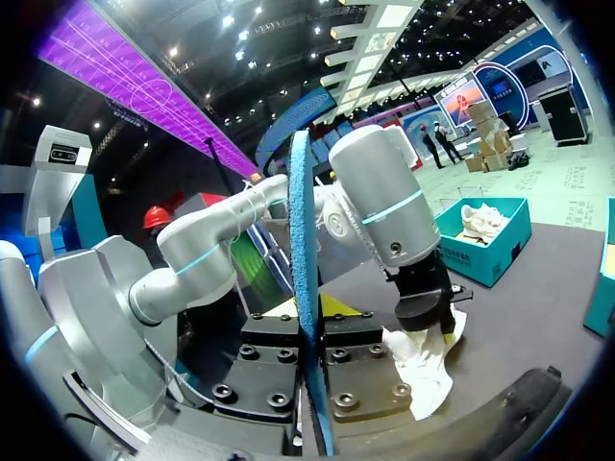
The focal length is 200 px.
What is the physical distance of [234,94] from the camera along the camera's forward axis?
5.294 m

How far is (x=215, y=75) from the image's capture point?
4.225 metres

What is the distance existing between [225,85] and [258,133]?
2.568 meters

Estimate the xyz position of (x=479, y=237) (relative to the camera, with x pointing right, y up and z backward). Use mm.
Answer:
(655, -66, -598)

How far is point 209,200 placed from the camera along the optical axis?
530.3 cm

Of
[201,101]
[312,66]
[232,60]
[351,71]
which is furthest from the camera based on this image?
[351,71]

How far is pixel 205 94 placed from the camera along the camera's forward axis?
185.52 inches

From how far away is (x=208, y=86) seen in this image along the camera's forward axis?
4493 millimetres

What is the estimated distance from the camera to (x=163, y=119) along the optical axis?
4.723 metres

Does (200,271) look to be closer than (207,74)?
Yes

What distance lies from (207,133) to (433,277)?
8127 mm

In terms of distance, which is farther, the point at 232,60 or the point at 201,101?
the point at 201,101

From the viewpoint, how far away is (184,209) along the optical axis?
4944 mm

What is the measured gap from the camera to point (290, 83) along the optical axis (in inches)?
227.53

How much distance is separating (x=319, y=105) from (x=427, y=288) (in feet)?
25.699

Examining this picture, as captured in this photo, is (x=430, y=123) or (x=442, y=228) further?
(x=430, y=123)

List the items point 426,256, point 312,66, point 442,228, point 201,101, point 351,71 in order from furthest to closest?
point 351,71, point 312,66, point 201,101, point 442,228, point 426,256

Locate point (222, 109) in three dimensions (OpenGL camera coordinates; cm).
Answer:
(-300.3, 372.4, -563.3)

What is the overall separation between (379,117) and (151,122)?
342.15 inches

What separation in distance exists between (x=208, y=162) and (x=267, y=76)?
151.93 inches

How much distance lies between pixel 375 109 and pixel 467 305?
9.155 metres

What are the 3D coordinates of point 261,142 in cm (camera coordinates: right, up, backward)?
(-191.8, 299.7, -723.7)

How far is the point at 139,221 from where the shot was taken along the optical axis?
5.098m
